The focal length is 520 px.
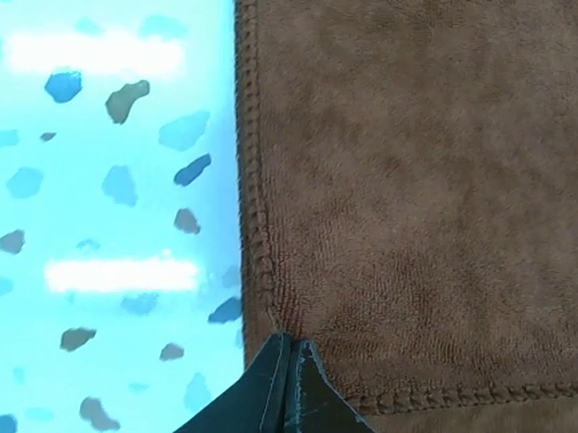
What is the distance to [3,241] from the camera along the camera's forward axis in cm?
20.4

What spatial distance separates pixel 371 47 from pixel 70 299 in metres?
0.151

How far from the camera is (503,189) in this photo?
20.0cm

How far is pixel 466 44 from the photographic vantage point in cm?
19.4

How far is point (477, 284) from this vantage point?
0.669 feet

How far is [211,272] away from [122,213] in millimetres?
41

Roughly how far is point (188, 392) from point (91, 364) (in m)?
0.041

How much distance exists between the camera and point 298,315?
0.198m

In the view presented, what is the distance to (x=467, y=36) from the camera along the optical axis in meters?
0.193

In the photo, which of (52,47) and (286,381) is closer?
(286,381)

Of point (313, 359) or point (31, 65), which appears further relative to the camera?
point (31, 65)

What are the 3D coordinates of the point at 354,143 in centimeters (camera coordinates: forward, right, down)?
(19.4, 2.4, -2.7)

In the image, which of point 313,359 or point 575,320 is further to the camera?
point 575,320

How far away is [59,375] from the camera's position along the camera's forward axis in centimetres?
21.4

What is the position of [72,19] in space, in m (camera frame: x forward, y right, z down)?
(0.191, -0.075, -0.068)

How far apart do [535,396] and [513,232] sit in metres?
0.075

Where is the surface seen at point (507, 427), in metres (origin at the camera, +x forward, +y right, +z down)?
(0.218, 0.097, 0.094)

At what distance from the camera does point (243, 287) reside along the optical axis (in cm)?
20.7

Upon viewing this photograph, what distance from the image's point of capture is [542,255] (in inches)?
8.04

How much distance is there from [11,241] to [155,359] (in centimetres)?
7.2

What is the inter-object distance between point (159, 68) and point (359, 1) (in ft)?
0.247
